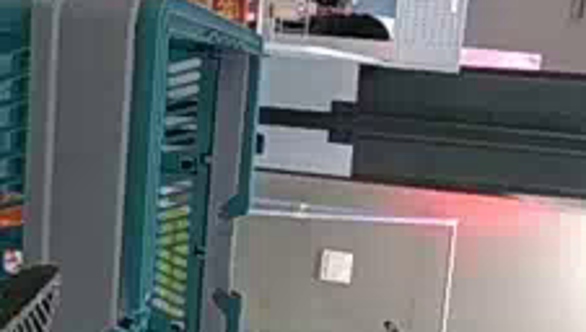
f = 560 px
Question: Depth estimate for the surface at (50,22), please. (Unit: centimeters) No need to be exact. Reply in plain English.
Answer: The surface at (50,22) sits 24 cm from the camera.

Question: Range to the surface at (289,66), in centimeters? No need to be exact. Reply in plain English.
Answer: The surface at (289,66) appears at a camera distance of 226 cm.

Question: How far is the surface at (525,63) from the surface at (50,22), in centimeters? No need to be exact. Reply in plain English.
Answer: distance from the surface at (525,63) to the surface at (50,22) is roughly 194 cm

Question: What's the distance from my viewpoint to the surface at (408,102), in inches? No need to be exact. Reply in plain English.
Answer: The distance from the camera to the surface at (408,102) is 59 in.

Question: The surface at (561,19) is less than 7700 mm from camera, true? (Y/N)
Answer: Y

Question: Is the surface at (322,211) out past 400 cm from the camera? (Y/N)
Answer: N

